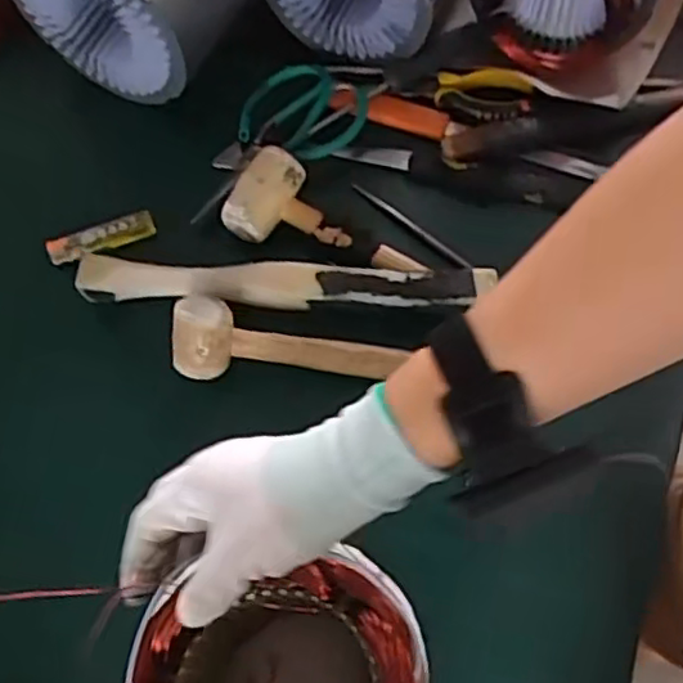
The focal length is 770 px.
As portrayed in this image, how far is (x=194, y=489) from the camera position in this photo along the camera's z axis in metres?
0.361

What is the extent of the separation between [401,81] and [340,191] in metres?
0.126

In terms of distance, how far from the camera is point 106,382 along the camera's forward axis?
63.4 centimetres

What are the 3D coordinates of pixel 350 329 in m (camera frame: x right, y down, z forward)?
(0.008, -0.008, 0.613)

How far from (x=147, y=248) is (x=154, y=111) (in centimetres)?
15.1

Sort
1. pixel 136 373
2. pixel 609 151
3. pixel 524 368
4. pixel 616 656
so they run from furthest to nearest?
pixel 609 151
pixel 136 373
pixel 616 656
pixel 524 368

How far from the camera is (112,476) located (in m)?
0.620

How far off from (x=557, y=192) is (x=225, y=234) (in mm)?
287

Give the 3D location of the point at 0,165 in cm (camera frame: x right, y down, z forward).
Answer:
(-29.8, -15.1, 71.2)

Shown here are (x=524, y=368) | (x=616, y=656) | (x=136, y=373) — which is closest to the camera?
(x=524, y=368)

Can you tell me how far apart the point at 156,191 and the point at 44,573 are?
342 millimetres

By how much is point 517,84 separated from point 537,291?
1.526 feet

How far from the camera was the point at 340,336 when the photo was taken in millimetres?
613

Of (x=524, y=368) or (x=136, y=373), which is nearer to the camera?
(x=524, y=368)

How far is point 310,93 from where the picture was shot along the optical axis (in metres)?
0.727

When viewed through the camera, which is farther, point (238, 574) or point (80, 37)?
point (80, 37)

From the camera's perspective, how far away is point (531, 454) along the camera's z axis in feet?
1.108

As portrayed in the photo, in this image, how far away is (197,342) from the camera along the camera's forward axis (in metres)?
0.586

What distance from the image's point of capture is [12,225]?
0.692 metres

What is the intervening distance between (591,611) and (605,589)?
0.021m

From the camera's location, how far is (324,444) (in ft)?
1.161

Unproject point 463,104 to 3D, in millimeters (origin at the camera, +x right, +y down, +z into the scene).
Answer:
(113, -213, 724)

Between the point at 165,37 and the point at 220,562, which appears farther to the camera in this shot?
the point at 165,37
